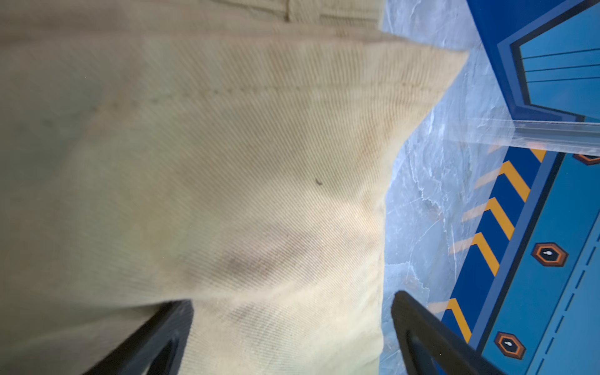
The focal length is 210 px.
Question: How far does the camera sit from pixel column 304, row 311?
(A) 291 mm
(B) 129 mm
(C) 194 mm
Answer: B

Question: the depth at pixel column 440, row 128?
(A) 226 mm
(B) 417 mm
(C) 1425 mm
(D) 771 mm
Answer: A

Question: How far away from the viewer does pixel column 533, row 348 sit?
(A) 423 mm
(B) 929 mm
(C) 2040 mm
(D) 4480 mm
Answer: A

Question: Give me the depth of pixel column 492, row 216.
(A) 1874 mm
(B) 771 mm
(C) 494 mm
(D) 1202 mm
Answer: C

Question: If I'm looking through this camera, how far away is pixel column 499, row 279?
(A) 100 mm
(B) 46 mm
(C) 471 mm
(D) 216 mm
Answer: C

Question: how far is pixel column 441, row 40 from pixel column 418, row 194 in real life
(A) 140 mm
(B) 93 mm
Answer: A

